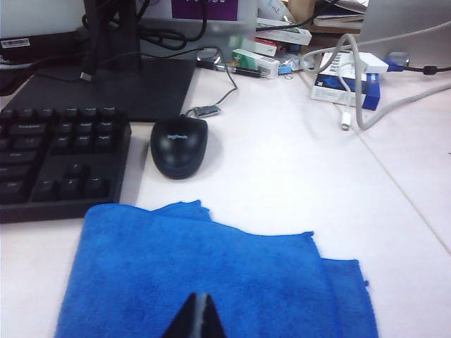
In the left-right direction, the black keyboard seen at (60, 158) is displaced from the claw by 152 mm to the left.
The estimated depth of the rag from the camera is 219 mm.
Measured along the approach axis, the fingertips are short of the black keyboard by 201 mm.
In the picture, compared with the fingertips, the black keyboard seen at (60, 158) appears higher.
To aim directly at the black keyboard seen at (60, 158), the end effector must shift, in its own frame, down.
